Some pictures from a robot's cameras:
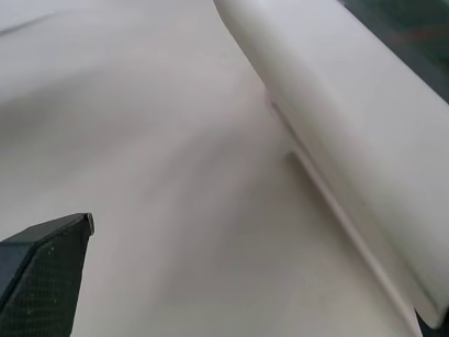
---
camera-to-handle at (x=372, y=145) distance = 8.0 centimeters
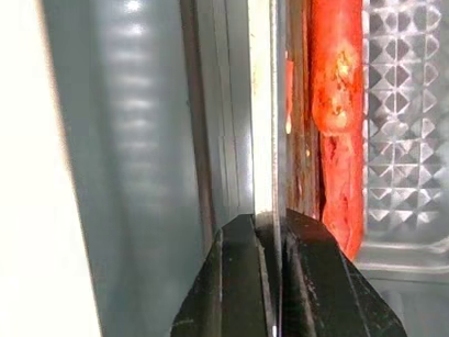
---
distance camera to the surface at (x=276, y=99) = 7.8 centimeters
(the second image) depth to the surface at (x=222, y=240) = 7.6 centimeters
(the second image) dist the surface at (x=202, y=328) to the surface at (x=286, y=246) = 2.4 centimeters
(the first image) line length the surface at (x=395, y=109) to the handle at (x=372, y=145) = 1.0 centimeters
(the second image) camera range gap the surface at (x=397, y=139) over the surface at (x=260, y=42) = 19.4 centimeters
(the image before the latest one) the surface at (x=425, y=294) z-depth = 7.7 centimeters
